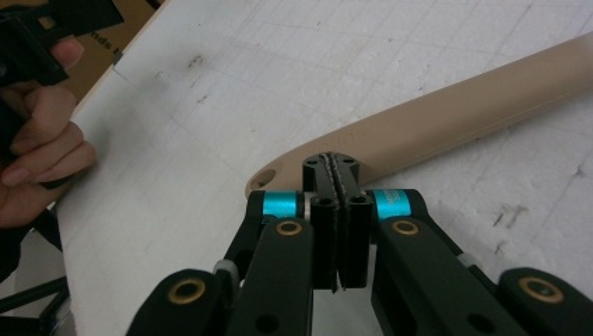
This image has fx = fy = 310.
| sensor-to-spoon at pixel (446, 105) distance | 9.9 cm |
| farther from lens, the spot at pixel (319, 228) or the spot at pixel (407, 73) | the spot at pixel (407, 73) |
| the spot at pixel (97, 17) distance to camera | 19.2 cm |
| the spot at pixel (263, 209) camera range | 8.0 cm |
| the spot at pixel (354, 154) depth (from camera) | 9.8 cm |
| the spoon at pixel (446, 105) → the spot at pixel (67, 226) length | 26.9 cm |
